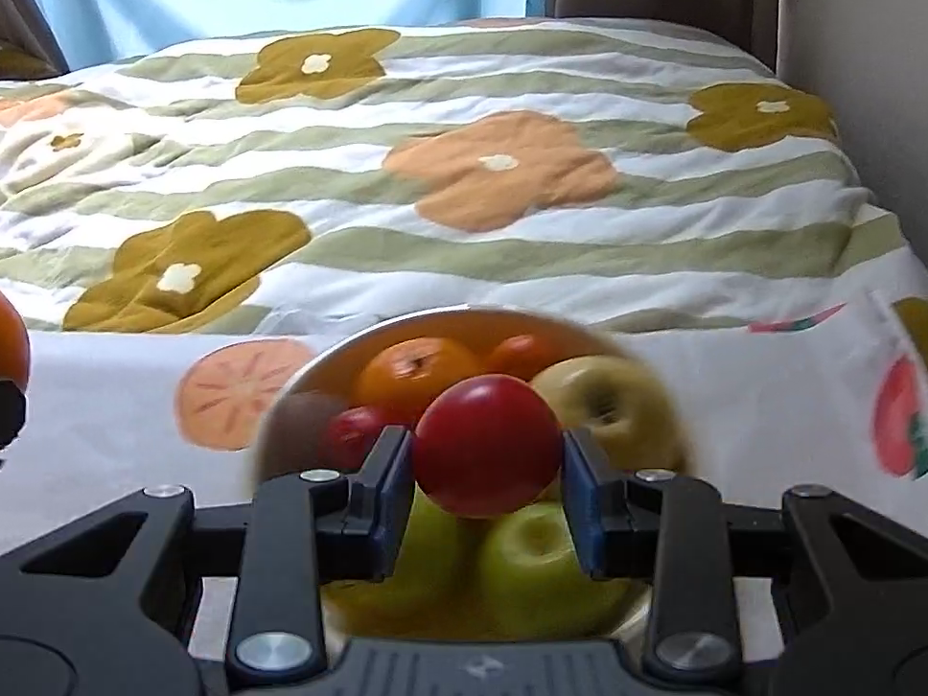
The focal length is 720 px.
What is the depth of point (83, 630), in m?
0.054
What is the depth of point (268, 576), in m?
0.071
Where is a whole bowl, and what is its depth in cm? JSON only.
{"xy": [288, 445], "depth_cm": 29.1}
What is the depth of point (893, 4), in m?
0.917
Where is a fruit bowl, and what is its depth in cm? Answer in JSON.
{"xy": [474, 596], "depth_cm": 25.1}
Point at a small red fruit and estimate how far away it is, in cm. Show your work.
Pixel: (490, 440)
Opposite edges: (487, 375), (487, 517)
Span in the image = 517 - 375 = 142 px
Physical span ~ 2.8 cm
Distance = focal length * physical span / span in the image = 720 * 2.8 / 142 = 14.2 cm
